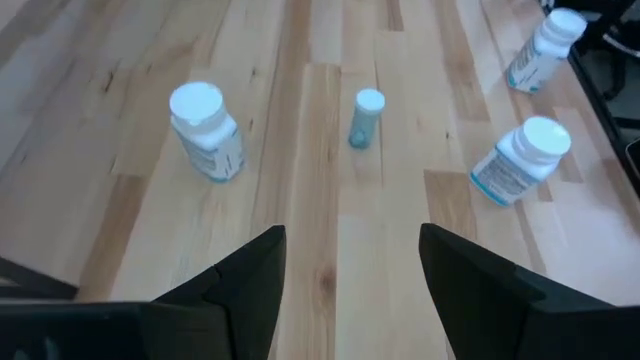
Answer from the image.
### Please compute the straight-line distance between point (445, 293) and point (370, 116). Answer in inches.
8.8 inches

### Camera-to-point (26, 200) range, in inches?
10.9 inches

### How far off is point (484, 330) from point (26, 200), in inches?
14.1 inches

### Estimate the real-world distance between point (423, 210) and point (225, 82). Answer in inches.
10.1 inches

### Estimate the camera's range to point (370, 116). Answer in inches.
11.5 inches

